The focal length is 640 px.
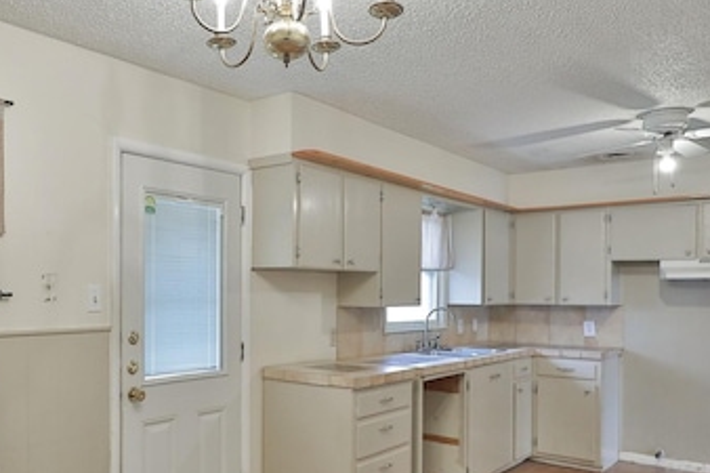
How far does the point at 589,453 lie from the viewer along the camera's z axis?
5.15 metres

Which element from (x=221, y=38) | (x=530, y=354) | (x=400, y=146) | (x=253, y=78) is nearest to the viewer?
(x=221, y=38)

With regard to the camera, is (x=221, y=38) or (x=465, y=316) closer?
(x=221, y=38)

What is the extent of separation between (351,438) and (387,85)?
1.81m

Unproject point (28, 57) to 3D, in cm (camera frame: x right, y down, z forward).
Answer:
(-133, -73, 250)

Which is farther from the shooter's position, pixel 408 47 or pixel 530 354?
pixel 530 354

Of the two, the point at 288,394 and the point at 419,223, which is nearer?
the point at 288,394

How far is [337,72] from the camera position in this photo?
10.6 feet

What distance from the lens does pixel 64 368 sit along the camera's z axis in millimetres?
2509

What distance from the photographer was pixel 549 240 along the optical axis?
5.87 metres

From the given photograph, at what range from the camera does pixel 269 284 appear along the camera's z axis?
362cm

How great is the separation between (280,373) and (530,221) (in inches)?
128

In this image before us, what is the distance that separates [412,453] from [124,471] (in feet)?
5.69

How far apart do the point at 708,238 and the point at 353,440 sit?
3428mm

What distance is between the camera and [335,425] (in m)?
3.28

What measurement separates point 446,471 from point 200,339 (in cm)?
213

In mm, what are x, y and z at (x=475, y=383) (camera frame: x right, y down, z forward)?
(796, 1015, 4514)

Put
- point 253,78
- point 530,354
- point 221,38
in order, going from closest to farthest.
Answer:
1. point 221,38
2. point 253,78
3. point 530,354

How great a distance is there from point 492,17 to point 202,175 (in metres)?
1.51

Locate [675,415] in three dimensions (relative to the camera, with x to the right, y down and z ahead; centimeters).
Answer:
(248, 144, 548)

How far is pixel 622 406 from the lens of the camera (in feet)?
18.6

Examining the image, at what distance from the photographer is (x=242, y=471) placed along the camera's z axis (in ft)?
11.0

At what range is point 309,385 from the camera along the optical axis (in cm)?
338
